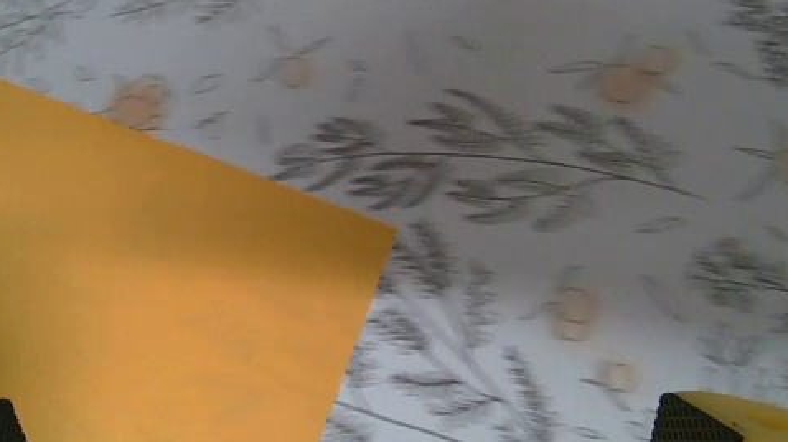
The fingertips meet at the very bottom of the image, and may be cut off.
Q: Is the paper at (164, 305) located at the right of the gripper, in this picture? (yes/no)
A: no
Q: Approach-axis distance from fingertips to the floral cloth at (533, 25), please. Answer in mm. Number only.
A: 109
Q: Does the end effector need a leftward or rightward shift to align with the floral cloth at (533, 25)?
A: right
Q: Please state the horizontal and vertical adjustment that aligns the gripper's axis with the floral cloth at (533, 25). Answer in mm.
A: right 55, up 36
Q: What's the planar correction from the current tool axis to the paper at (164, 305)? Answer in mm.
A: left 48, down 37
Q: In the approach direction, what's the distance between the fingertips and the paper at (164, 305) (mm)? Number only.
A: 81
